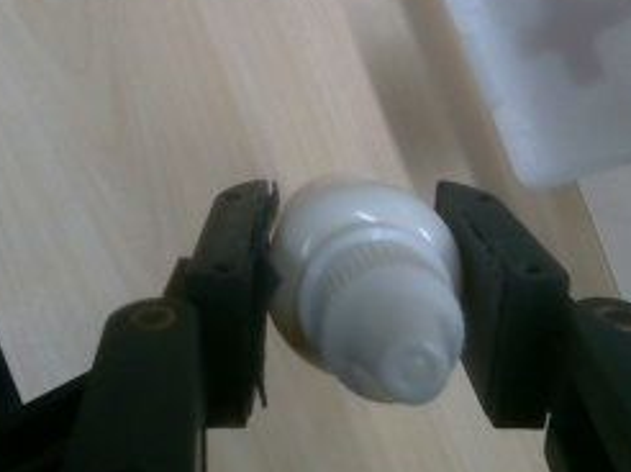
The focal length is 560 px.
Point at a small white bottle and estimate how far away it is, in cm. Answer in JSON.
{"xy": [365, 311], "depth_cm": 7.2}
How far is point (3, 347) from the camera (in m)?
0.198
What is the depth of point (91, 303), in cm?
19.8
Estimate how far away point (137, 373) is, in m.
0.060
